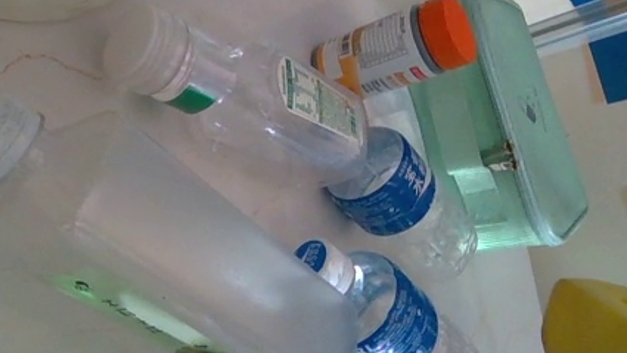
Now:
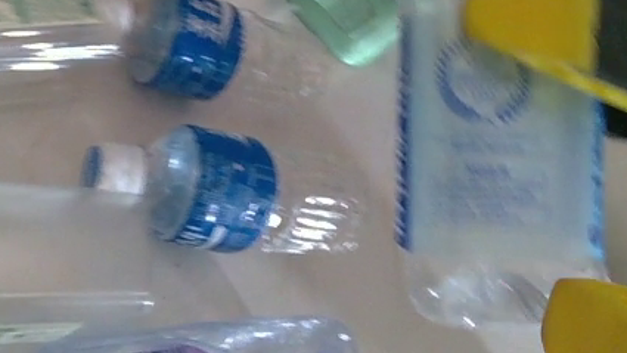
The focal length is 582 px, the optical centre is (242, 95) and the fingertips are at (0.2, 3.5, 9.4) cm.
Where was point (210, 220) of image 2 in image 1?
[381, 347]
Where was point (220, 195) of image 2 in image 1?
[400, 330]
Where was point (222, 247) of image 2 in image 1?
out of view
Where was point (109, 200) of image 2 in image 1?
[327, 291]
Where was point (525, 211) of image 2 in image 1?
out of view
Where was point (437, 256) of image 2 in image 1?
out of view
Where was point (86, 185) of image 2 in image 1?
[312, 269]
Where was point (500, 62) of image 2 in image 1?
out of view
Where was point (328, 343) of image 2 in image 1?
out of view
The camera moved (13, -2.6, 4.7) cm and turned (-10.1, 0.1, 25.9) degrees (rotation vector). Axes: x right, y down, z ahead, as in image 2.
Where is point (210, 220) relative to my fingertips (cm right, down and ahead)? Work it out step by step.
In image 1: (381, 347)
Lens distortion: small
With the camera's turn undone = (381, 347) rotated by (10.1, -0.1, -25.9) degrees = (443, 156)
Shift in x = 443 − 210 = 233 px
Pixels from centre = 443 − 242 = 201 px
Depth = (focal length × move right − pixels from centre × move ahead) ÷ shift = (582 × 13 − 201 × 4.7) ÷ 233 = (7566 − 944.7) ÷ 233 = 6621.3 ÷ 233 = 28.4 cm
Right of the camera = (x − centre x) × depth ÷ focal length = (210 − 242) × 28.4 ÷ 582 = -1.6 cm
Down from the camera = (y − centre y) × depth ÷ focal length = (220 − 95) × 28.4 ÷ 582 = 6.1 cm
From the fingertips = (right, down, depth) − fingertips = (-1.6, 6.1, 28.4) − (0.2, 3.5, 9.4) = (-1.8, 2.6, 19.0) cm
Between the fingers? no
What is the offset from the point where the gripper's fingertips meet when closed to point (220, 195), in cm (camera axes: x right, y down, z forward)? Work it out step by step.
In image 1: (400, 330)
Lens distortion: small
With the camera's turn undone = (400, 330) rotated by (10.1, -0.1, -25.9) degrees = (453, 134)
Shift in x = 453 − 220 = 233 px
Pixels from centre = 453 − 242 = 211 px
Depth = (focal length × move right − pixels from centre × move ahead) ÷ shift = (582 × 13 − 211 × 4.7) ÷ 233 = (7566 − 991.7) ÷ 233 = 6574.3 ÷ 233 = 28.2 cm
Right of the camera = (x − centre x) × depth ÷ focal length = (220 − 242) × 28.2 ÷ 582 = -1.1 cm
Down from the camera = (y − centre y) × depth ÷ focal length = (195 − 95) × 28.2 ÷ 582 = 4.8 cm
From the fingertips = (right, down, depth) − fingertips = (-1.1, 4.8, 28.2) − (0.2, 3.5, 9.4) = (-1.3, 1.3, 18.8) cm
Between the fingers? no
